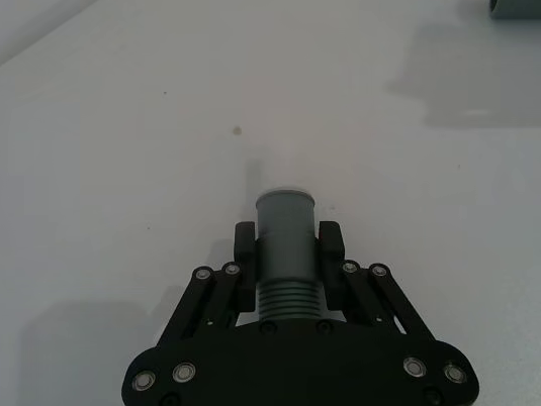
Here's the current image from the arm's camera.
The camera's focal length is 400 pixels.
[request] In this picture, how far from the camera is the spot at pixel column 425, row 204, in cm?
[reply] 17.7
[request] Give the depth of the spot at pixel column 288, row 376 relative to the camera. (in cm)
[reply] 9.9
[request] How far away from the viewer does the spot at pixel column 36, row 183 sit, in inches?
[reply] 8.8
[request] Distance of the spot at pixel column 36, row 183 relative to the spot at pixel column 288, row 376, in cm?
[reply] 19.2
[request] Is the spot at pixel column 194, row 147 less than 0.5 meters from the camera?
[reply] yes
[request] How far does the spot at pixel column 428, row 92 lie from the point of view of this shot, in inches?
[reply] 8.2
